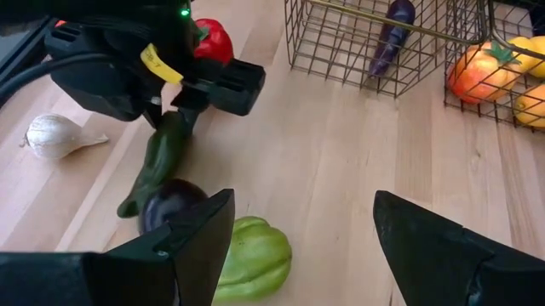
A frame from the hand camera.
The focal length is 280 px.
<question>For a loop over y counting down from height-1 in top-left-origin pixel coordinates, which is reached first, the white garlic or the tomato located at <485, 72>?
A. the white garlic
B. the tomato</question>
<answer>A</answer>
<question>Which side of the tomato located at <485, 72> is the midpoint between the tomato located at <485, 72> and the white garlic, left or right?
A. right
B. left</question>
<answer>B</answer>
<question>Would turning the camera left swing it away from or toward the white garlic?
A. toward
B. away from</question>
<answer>A</answer>
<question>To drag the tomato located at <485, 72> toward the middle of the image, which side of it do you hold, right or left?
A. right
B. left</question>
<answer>B</answer>
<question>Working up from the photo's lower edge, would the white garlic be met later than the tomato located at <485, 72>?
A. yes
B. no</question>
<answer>B</answer>
